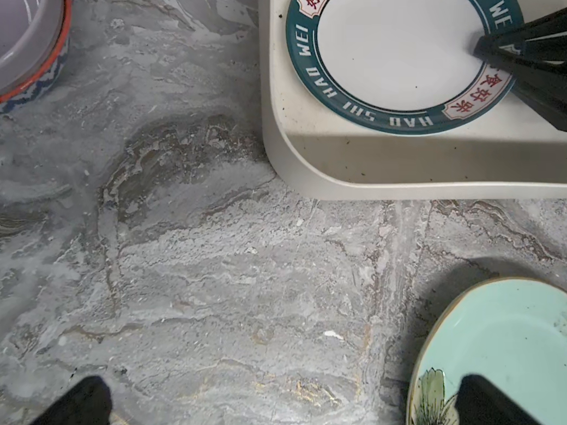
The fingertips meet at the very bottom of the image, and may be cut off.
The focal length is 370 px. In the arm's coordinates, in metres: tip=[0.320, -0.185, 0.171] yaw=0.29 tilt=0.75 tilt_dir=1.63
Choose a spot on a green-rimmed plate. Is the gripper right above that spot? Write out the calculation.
Green-rimmed plate: pixel (393, 27)
Spot straight below the gripper: (231, 339)
Offset right in the picture ~ 0.133 m
Offset up in the picture ~ 0.240 m
Picture right, in the arm's axes = (cos(yaw), sin(yaw)) = (cos(0.29), sin(0.29)) = (0.958, 0.286)
Picture up, in the arm's axes = (-sin(yaw), cos(yaw)) = (-0.286, 0.958)
Move = offset right * picture right + offset up * picture up = 0.133 * (0.958, 0.286) + 0.240 * (-0.286, 0.958) = (0.059, 0.268) m
New position = tip + move = (0.320, -0.185) + (0.059, 0.268) = (0.379, 0.083) m
Distance to move = sqrt(0.059**2 + 0.268**2) = 0.274 m
Lined up (within 0.02 m)? 0.274 >= 0.02, so no
